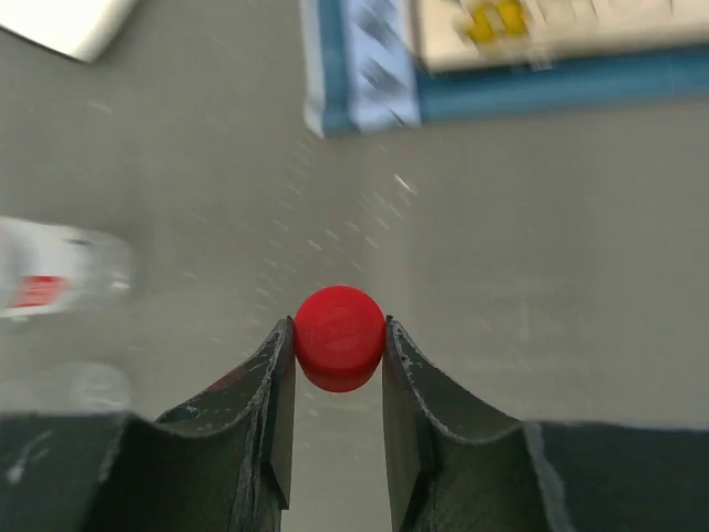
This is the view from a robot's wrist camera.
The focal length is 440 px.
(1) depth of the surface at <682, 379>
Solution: approximately 28.7 centimetres
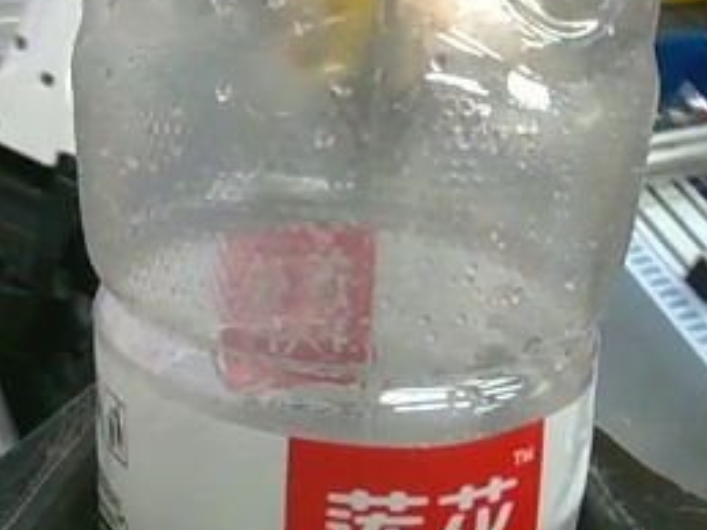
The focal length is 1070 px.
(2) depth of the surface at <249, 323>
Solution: approximately 8.5 centimetres
